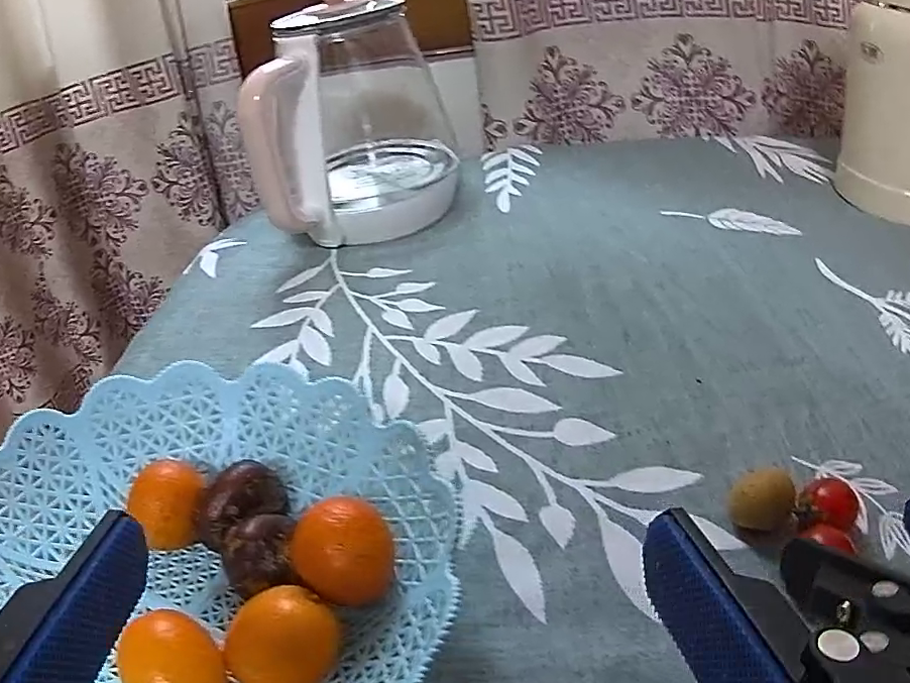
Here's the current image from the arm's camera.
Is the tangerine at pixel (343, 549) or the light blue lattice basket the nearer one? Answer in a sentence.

Comparing how far the tangerine at pixel (343, 549) and the light blue lattice basket are from the camera, the nearer is the tangerine.

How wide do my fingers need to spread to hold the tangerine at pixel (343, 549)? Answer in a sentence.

The width across the tangerine at pixel (343, 549) works out to 1.4 inches.

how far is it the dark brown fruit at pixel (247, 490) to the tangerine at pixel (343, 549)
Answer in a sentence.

A string stretched from the dark brown fruit at pixel (247, 490) to the tangerine at pixel (343, 549) would measure 2.3 inches.

